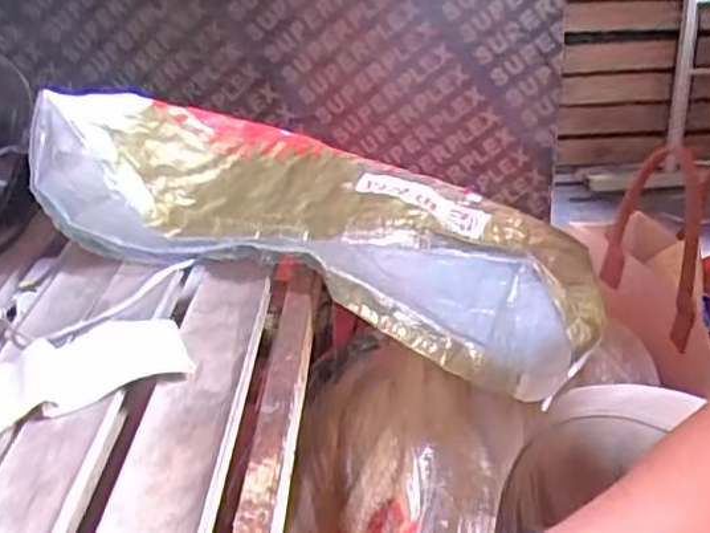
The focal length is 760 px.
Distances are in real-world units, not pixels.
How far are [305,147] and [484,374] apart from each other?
0.31 meters

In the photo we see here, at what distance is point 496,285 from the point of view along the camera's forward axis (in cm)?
66.7

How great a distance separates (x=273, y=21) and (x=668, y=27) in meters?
1.18

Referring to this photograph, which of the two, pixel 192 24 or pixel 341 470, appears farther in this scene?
pixel 192 24

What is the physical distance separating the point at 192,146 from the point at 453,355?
1.165 ft

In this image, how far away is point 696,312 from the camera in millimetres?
850

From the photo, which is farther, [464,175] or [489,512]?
[464,175]

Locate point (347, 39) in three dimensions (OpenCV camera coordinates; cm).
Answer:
(-1.1, -36.3, 121.0)

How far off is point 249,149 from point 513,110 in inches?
26.90

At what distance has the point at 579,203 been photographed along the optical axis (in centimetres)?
171.8

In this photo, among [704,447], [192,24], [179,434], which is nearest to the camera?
[704,447]

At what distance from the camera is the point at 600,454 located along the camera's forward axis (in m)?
0.35

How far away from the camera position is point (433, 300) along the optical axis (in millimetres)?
663

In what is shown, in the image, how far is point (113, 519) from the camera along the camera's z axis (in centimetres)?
41.9

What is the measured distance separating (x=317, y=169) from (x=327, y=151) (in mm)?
41

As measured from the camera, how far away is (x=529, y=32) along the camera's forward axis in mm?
1286

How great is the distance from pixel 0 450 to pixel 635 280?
73.7cm

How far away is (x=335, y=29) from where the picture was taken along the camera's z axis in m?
1.20

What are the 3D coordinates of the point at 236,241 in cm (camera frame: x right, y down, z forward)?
(-9.6, -2.0, 61.8)

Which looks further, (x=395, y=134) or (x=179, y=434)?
(x=395, y=134)

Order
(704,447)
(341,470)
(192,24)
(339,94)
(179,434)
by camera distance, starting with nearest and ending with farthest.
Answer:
1. (704,447)
2. (179,434)
3. (341,470)
4. (192,24)
5. (339,94)

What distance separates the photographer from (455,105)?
1301 mm

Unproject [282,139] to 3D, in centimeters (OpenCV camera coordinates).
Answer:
(-7.6, -13.4, 80.6)
